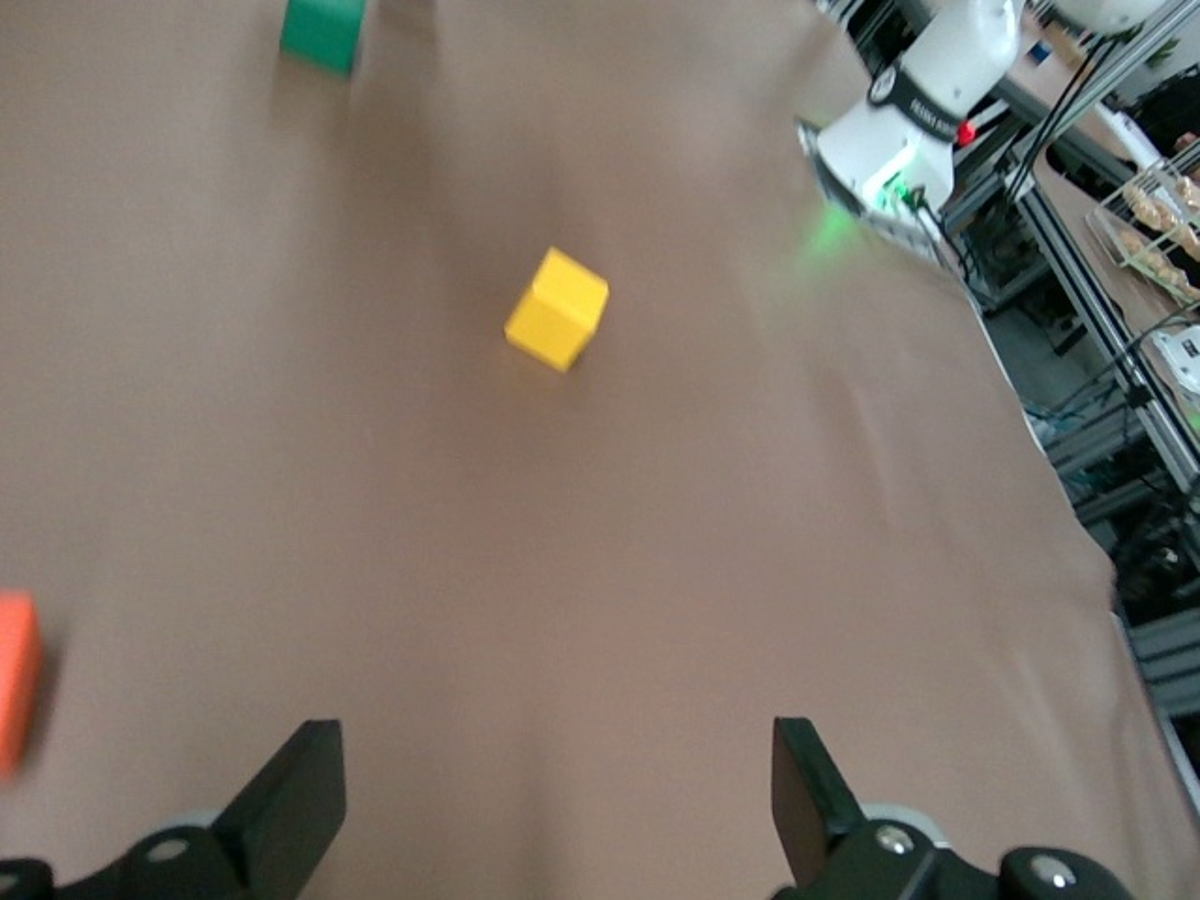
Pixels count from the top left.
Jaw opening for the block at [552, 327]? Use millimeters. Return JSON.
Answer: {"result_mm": 49}
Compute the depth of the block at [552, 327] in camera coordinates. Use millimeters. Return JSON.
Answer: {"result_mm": 486}
